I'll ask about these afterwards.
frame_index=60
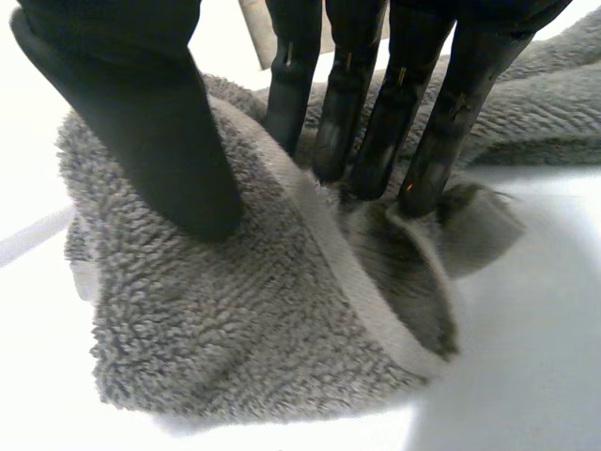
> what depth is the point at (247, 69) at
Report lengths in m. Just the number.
0.835
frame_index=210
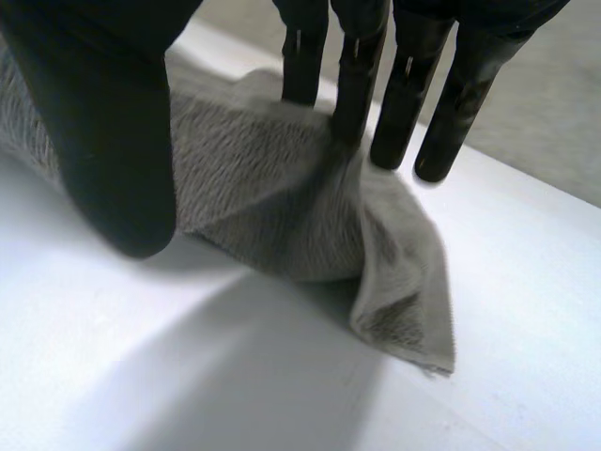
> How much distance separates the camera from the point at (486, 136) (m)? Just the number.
0.615
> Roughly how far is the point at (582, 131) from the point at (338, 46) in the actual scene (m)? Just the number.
0.421
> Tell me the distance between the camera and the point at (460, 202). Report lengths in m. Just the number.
0.497
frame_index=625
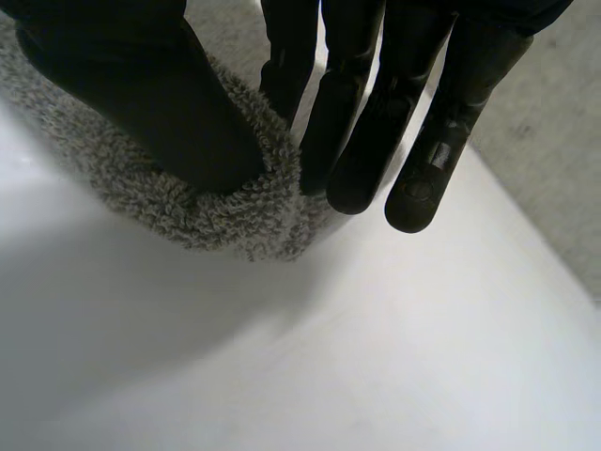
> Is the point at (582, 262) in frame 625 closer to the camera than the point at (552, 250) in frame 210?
Nope
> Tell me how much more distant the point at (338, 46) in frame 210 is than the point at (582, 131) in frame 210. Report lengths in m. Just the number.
0.138
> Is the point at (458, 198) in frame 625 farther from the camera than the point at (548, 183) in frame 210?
Nope
